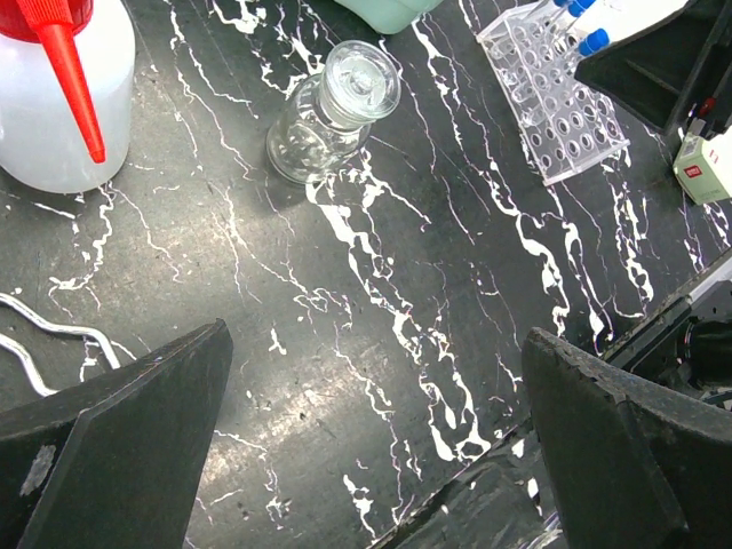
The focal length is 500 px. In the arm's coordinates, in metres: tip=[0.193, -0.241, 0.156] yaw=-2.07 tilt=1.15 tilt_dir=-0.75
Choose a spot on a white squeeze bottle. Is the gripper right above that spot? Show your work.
White squeeze bottle: at (47, 34)
Going straight down, the gripper lands at: (250, 358)
Offset right in the picture: about -0.091 m
Offset up in the picture: about 0.071 m
Picture right, in the arm's axes = (cos(yaw), sin(yaw)) = (cos(-2.07), sin(-2.07)) = (-0.479, -0.878)
Picture up, in the arm's axes = (-sin(yaw), cos(yaw)) = (0.878, -0.479)
Move = offset right * picture right + offset up * picture up = -0.091 * (-0.479, -0.878) + 0.071 * (0.878, -0.479) = (0.106, 0.046) m
Target = tip + move = (0.193, -0.241) + (0.106, 0.046) = (0.299, -0.195) m
Distance to move = sqrt(0.106^2 + 0.046^2) = 0.116 m
Lined up (within 0.02 m)? 0.116 >= 0.02, so no
